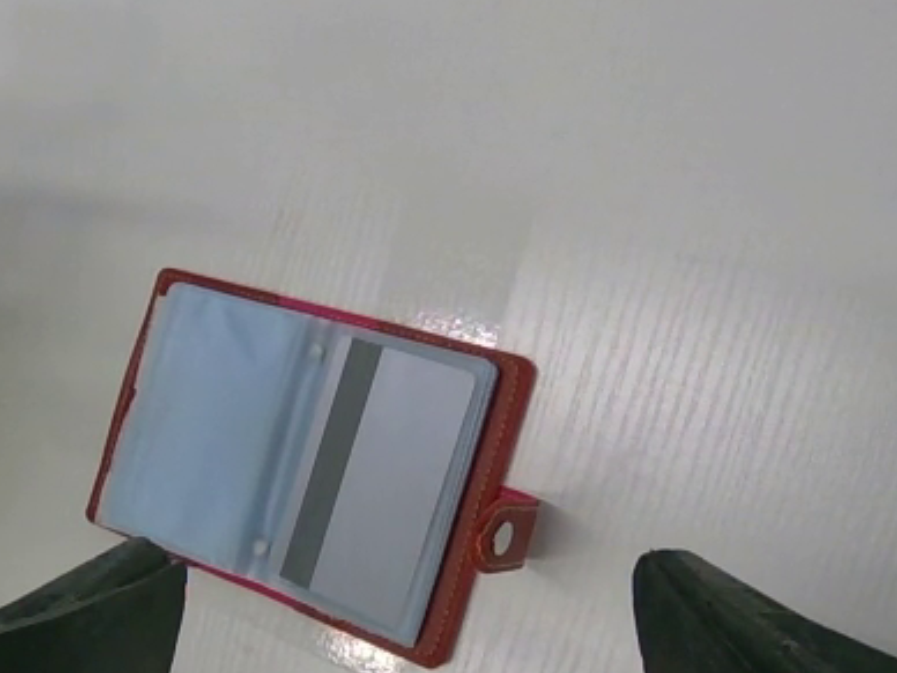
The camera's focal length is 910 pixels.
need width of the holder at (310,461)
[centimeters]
10.1 cm

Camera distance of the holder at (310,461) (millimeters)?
313 mm

